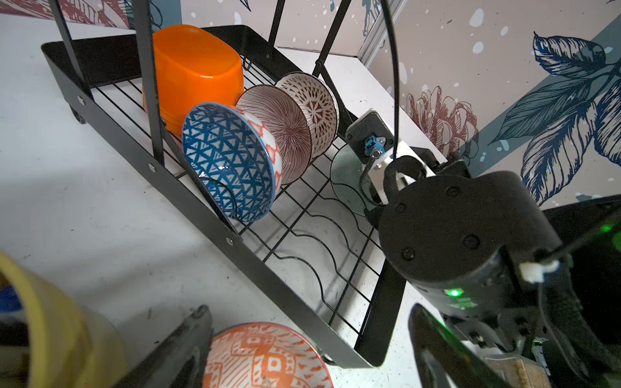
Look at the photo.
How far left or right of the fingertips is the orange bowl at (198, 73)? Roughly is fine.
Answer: It comes to 11 centimeters left.
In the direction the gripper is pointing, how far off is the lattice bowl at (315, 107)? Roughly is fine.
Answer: About 25 centimeters, forward only.
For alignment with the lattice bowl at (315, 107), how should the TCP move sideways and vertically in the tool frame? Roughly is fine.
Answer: I'd say 1 centimeter right and 5 centimeters up.
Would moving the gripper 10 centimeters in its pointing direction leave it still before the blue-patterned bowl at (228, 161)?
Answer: Yes
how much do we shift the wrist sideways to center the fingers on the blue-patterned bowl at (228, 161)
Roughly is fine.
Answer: About 9 centimeters left, I think.
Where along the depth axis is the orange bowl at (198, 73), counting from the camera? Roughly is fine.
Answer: It's 22 centimeters away.
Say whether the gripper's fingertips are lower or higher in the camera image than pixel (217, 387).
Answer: The gripper's fingertips are higher in the camera image.
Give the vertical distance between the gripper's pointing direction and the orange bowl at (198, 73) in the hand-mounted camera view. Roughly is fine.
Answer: The orange bowl at (198, 73) is 9 centimeters up.
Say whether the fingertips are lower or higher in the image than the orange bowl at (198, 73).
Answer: In the image, the fingertips appear lower than the orange bowl at (198, 73).
